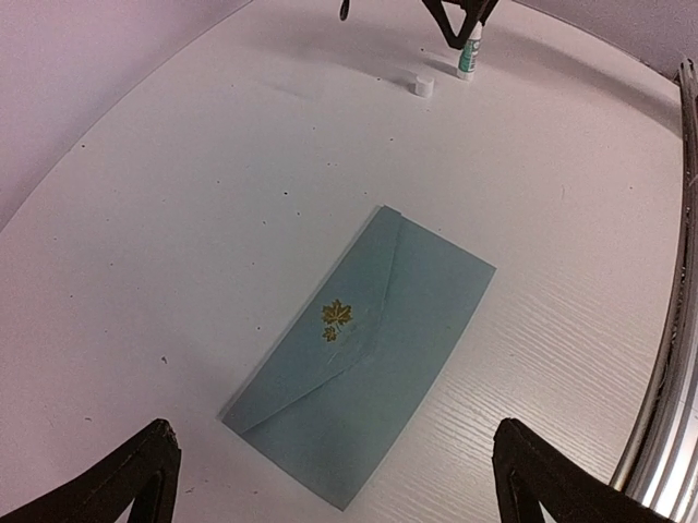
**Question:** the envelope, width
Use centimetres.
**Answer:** 11 centimeters.

